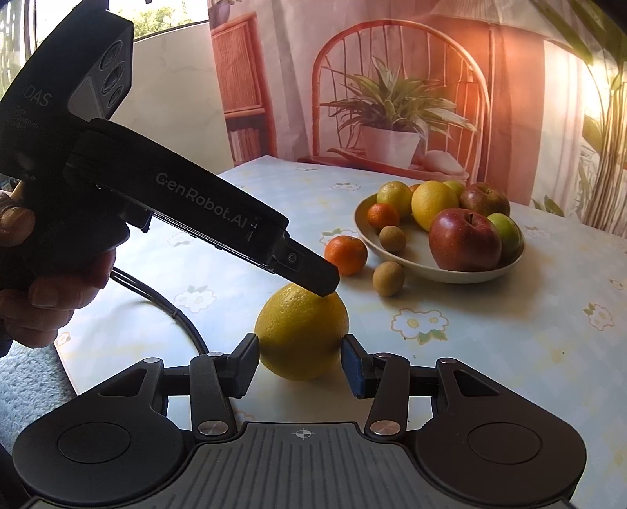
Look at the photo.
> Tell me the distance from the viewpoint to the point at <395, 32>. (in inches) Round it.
16
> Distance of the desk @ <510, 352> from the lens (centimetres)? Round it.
17
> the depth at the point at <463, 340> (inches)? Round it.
8
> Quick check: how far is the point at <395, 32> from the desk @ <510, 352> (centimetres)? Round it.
58
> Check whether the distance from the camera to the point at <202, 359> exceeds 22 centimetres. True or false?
False
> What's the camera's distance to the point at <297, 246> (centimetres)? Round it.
14
